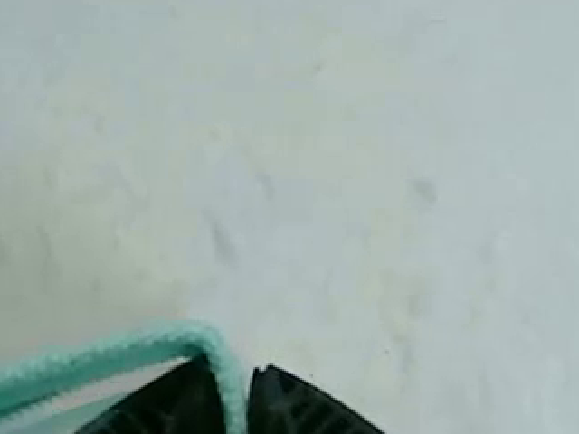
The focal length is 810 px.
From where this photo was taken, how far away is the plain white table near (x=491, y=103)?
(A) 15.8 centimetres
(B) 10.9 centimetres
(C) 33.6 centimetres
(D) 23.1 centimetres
(C) 33.6 centimetres

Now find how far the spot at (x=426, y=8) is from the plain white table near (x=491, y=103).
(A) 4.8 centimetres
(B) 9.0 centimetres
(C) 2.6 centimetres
(A) 4.8 centimetres

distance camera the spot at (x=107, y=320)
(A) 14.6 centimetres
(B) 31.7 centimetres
(B) 31.7 centimetres

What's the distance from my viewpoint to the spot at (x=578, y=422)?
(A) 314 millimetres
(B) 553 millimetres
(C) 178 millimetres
(A) 314 millimetres

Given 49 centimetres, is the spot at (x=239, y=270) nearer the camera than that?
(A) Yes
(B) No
(A) Yes

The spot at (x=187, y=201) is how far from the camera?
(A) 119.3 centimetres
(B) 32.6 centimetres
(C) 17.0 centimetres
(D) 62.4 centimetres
(B) 32.6 centimetres

